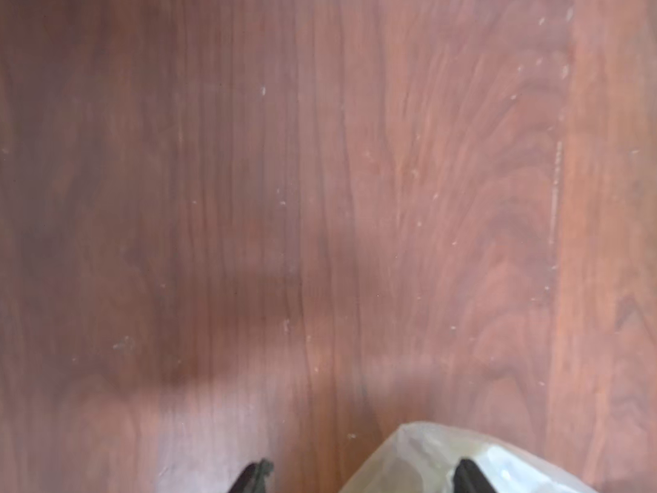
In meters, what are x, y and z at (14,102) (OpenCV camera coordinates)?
(-0.076, -0.033, 0.107)

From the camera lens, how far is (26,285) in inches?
4.37

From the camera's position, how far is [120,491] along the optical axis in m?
0.12

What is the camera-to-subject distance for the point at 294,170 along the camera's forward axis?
12.3cm

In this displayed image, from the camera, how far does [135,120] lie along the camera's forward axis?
0.11 meters

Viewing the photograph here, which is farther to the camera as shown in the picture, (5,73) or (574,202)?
(574,202)

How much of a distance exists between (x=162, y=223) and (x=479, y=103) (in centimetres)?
10.7

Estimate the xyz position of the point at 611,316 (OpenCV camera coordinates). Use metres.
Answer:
(0.116, 0.027, 0.157)

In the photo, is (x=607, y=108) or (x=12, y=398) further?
(x=607, y=108)

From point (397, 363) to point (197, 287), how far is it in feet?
0.22

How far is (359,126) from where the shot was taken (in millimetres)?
127

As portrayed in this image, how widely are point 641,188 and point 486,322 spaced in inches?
3.40

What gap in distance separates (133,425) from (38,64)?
9.1 cm

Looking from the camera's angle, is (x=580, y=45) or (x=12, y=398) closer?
(x=12, y=398)

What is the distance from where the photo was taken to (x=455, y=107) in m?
0.13

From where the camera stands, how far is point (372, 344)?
13.4 cm

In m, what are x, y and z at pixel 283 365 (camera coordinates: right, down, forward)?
(-0.013, 0.034, 0.128)

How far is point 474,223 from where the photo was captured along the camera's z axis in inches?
5.47

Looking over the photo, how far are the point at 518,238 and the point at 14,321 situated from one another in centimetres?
15.4

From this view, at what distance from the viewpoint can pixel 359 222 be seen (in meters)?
0.13

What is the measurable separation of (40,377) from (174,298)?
37 millimetres
